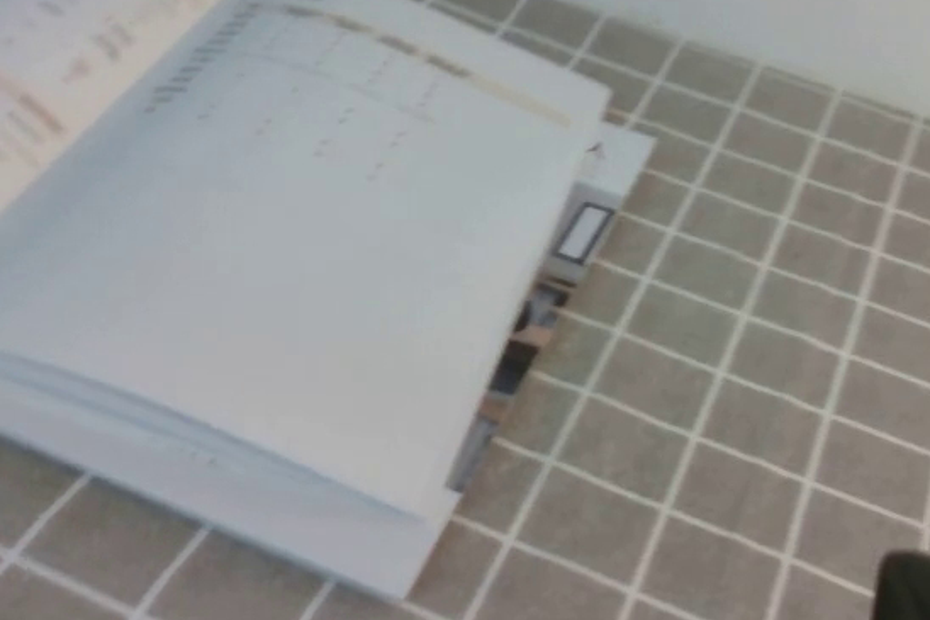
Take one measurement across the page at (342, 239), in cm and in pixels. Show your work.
Real size ≈ 20.0 cm
Opposite edges: (89, 133), (516, 312)
Size in the image = sqrt((516 - 89)^2 + (312 - 133)^2) = 463 px
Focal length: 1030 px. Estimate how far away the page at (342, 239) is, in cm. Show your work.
Depth = focal length * real size / size in the image = 1030 * 20.0 / 463 = 44.5 cm
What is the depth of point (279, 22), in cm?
49.6
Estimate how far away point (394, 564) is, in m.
0.351
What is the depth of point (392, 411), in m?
0.382
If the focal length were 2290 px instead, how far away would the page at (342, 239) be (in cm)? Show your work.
Depth = focal length * real size / size in the image = 2290 * 20.0 / 463 = 98.9 cm
